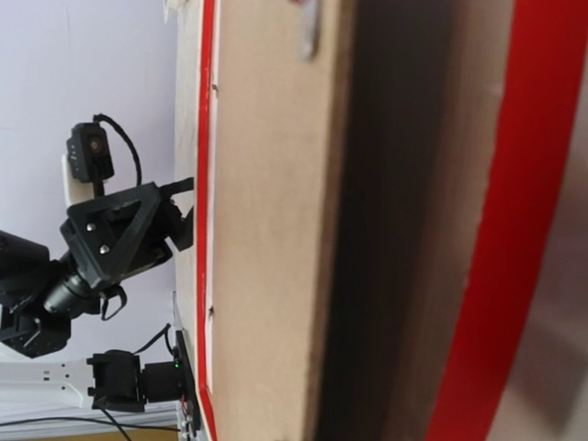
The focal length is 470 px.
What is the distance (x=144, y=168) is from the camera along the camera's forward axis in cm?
79.0

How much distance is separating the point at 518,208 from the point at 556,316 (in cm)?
2.2

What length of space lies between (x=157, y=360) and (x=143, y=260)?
0.595m

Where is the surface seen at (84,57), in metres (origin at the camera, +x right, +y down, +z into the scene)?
(-0.333, -0.266, 0.703)

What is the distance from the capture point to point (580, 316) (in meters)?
0.077

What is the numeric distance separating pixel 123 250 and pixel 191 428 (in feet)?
1.387

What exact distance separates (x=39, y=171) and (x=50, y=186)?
3.4 centimetres

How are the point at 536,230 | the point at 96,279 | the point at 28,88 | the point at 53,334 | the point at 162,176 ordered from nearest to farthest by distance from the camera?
the point at 536,230
the point at 96,279
the point at 53,334
the point at 28,88
the point at 162,176

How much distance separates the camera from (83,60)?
0.704 metres

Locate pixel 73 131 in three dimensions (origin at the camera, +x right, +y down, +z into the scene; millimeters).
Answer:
(-195, -80, 398)

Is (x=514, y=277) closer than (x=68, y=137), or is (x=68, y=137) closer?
(x=514, y=277)

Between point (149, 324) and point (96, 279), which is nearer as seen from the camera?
point (96, 279)

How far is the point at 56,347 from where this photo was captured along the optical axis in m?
0.458

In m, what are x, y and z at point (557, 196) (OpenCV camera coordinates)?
(0.052, -0.005, 0.084)

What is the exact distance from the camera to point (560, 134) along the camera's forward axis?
8.0cm

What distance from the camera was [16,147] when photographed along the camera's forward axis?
711 millimetres

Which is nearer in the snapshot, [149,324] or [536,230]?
[536,230]

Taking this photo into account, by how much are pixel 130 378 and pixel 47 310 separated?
259mm

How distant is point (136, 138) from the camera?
2.527ft

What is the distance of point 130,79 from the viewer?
0.738 meters

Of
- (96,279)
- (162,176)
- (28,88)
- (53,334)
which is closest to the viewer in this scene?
(96,279)

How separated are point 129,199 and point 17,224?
0.533m

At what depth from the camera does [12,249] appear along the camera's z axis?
379 mm
